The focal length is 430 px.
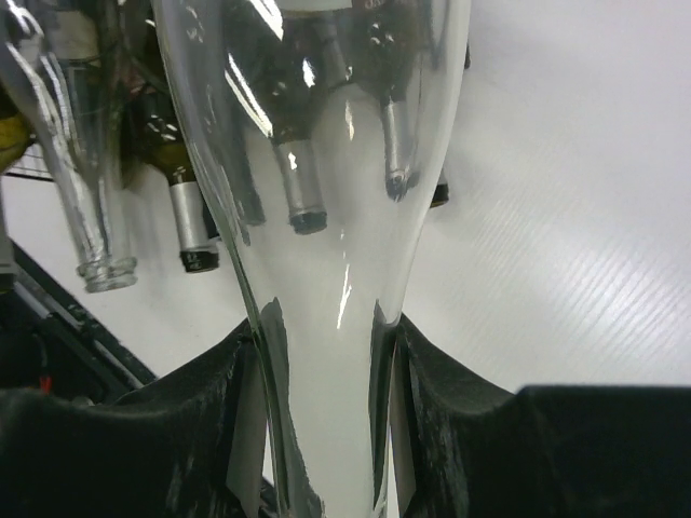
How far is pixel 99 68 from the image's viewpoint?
0.244m

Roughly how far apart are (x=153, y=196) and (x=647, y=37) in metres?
0.423

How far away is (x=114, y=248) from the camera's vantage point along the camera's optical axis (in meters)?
0.247

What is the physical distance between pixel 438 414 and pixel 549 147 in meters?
0.291

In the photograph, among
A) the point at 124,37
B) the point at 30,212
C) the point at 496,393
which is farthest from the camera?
the point at 30,212

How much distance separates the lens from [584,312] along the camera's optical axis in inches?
11.99

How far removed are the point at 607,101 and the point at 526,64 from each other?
2.48 inches

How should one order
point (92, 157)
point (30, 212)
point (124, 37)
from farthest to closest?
point (30, 212)
point (92, 157)
point (124, 37)

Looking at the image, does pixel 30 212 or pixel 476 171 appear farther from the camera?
pixel 30 212

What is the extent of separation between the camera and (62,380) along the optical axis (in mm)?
445

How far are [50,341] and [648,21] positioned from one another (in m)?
0.604

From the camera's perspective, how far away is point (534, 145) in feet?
1.021

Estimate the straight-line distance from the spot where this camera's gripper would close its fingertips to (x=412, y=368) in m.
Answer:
0.056

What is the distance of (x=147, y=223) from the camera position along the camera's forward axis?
1.353 feet

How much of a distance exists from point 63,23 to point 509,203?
303 millimetres

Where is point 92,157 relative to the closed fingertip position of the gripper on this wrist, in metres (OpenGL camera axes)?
(-0.144, 0.081, -0.097)

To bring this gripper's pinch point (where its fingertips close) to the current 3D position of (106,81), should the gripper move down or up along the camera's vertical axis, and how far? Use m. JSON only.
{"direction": "up", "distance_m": 0.126}

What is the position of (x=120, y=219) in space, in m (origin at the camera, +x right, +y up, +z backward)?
(-0.138, 0.025, -0.254)

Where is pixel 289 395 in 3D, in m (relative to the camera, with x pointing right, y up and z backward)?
(-0.013, -0.030, -0.095)

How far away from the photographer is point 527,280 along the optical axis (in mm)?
315

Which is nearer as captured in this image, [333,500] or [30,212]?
[333,500]

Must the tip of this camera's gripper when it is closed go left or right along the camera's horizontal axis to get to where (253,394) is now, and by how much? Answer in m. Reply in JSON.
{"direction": "left", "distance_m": 0.020}

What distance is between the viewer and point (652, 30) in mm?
288

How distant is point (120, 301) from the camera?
42.5cm

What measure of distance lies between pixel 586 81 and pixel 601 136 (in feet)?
0.135

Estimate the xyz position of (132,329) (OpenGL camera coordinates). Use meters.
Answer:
(-0.217, -0.069, -0.422)

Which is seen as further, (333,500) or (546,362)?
(546,362)
